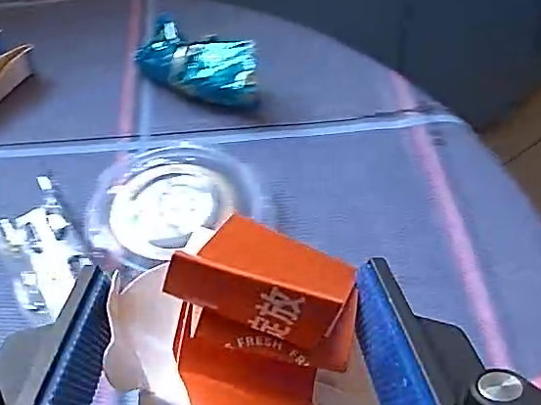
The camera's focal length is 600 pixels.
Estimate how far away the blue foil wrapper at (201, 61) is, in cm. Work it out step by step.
Actual span ~ 3.8 cm
Endpoints: (191, 99), (209, 37)
Apparent span = sqrt((209 - 191)**2 + (99 - 37)**2) = 65 px
Distance = focal length * actual span / apparent span = 600 * 3.8 / 65 = 35.1 cm
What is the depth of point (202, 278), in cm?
10.2
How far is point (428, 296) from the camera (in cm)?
24.7
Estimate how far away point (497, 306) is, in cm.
23.9
